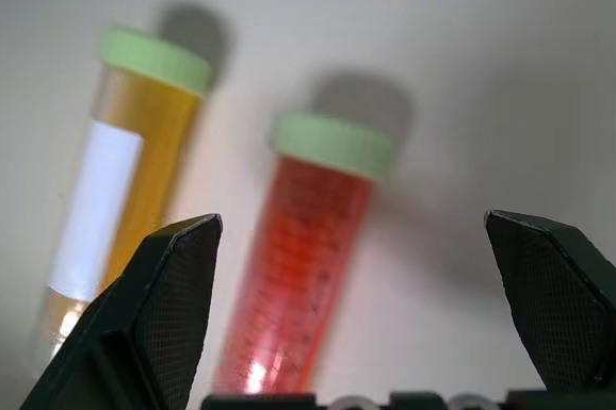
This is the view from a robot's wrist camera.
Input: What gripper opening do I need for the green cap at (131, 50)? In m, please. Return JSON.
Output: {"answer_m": 0.012}
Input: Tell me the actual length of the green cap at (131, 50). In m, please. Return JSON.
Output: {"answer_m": 0.034}
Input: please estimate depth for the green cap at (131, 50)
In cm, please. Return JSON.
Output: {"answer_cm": 12.6}
